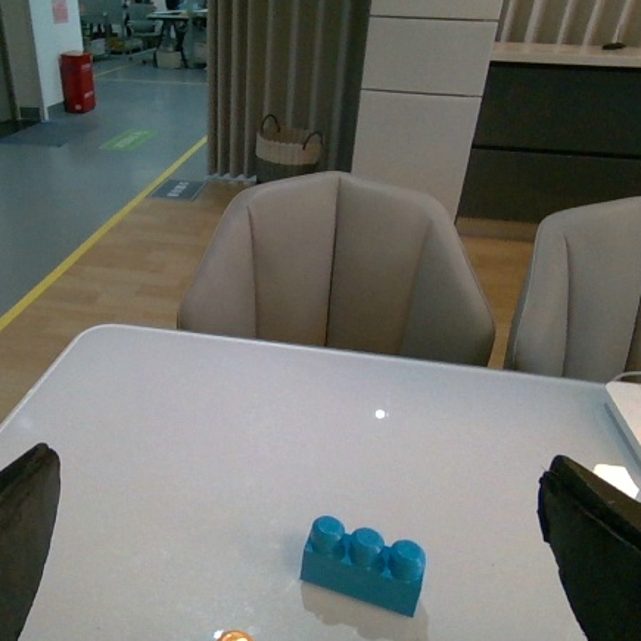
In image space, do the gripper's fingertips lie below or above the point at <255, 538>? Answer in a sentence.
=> The gripper's fingertips appear above the point at <255, 538> in the frame.
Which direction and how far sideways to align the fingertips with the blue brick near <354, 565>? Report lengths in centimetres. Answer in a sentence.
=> Measured sideways from the fingers, the position of the blue brick near <354, 565> is 7.8 cm to the right.
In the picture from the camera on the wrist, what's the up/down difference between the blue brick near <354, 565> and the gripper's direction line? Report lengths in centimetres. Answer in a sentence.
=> From the hand camera's perspective, the blue brick near <354, 565> is offset from the gripper centerline by 30.5 cm down.
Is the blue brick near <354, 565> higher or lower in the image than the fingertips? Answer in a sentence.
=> In the image, the blue brick near <354, 565> appears lower than the fingertips.
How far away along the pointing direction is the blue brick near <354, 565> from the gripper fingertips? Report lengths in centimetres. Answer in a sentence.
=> Projected onto the approach axis, the distance from the fingertips to the blue brick near <354, 565> comes to 23.1 cm.
